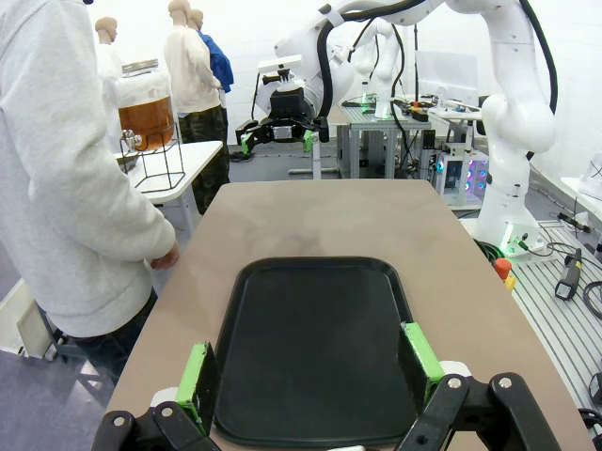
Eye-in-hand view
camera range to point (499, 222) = 0.776 meters
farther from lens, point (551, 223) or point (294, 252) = point (551, 223)
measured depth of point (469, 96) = 2.019 meters
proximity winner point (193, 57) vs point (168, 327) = point (168, 327)
